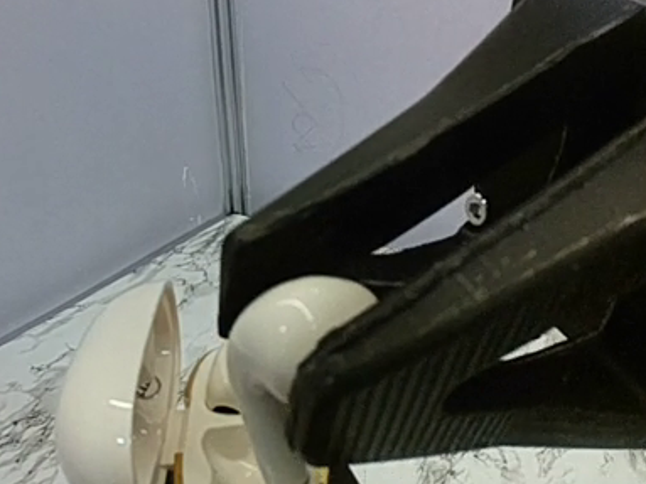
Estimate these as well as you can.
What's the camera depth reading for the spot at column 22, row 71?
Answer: 589 mm
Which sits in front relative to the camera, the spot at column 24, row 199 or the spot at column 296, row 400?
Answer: the spot at column 296, row 400
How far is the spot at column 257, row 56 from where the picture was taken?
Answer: 885 mm
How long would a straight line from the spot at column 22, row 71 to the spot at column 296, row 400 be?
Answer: 677 mm
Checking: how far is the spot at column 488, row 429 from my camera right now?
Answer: 66 mm
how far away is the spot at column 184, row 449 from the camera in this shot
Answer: 82 mm
